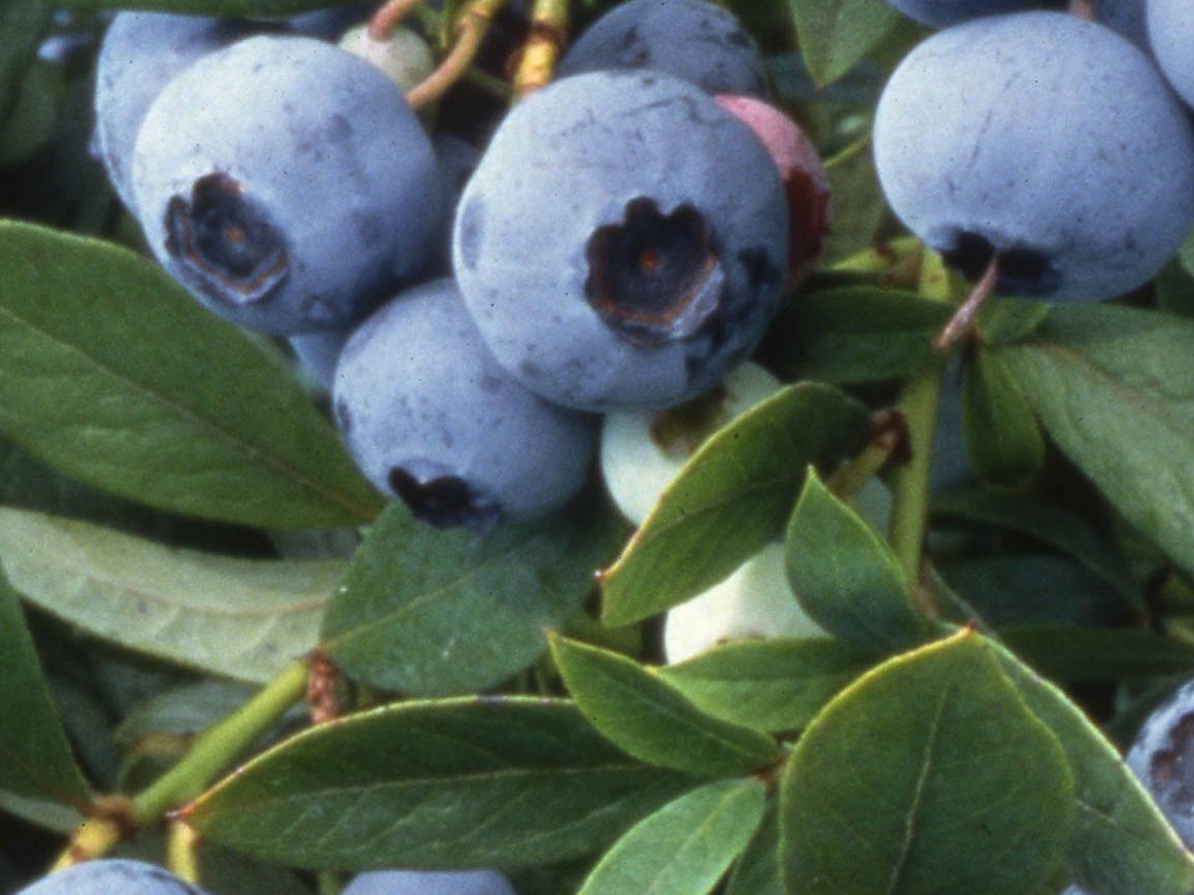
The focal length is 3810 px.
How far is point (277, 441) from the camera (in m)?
0.231
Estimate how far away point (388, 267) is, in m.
0.206
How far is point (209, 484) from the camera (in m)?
0.231
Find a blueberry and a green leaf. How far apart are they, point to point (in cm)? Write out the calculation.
Blueberry: pixel (621, 242), depth ≈ 19.6 cm
Green leaf: pixel (434, 790), depth ≈ 20.9 cm
Difference across the image ≈ 3.1 cm
Depth difference = 20.9 − 19.6 = 1.3 cm
Distance = √(difference across the image² + depth difference²) = √(3.1² + 1.3²) = 3.4 cm
